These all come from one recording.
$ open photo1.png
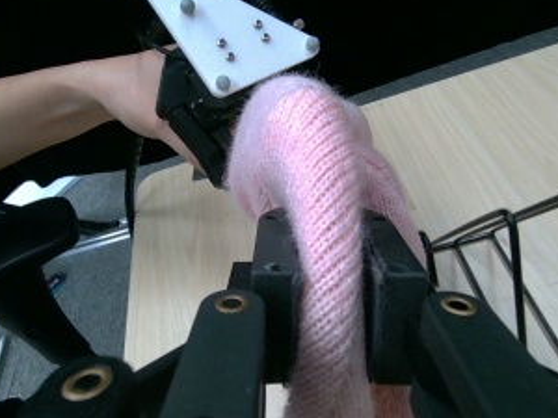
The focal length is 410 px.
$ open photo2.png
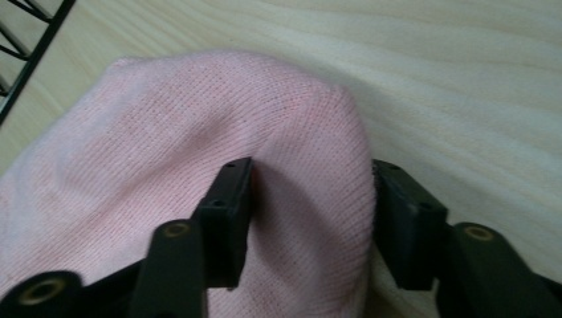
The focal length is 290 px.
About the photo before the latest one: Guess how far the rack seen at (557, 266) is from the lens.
The camera is 31.2 cm from the rack seen at (557, 266).

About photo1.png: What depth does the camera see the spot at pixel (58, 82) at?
It's about 29.4 cm away.

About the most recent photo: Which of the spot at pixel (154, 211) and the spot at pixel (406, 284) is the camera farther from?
It would be the spot at pixel (154, 211).

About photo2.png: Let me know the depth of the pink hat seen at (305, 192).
About 8.7 cm.

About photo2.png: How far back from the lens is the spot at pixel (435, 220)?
Approximately 6.7 cm.

